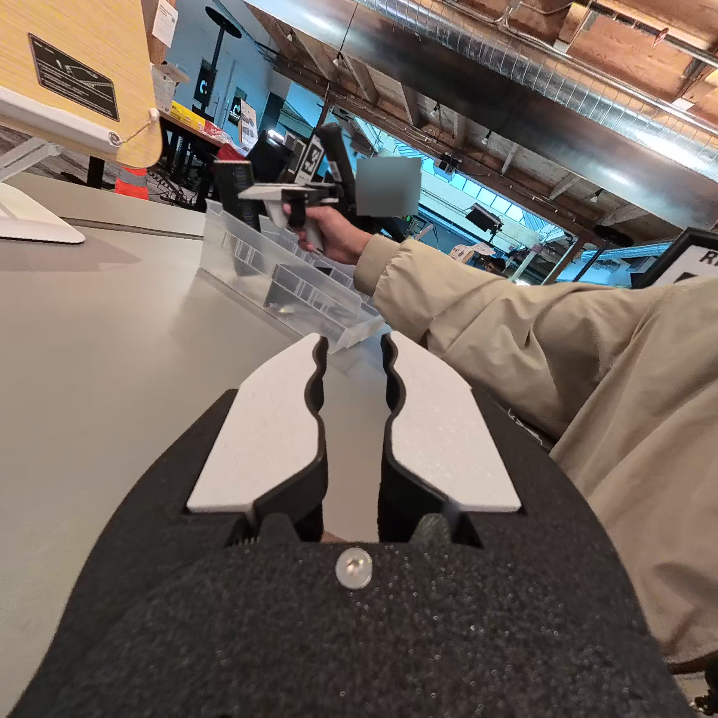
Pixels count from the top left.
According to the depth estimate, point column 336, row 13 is 365 centimeters from the camera.
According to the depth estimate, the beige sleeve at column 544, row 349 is 41 centimeters from the camera.
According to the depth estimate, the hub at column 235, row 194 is 45 centimeters from the camera.
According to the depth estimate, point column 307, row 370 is 10 centimeters from the camera.
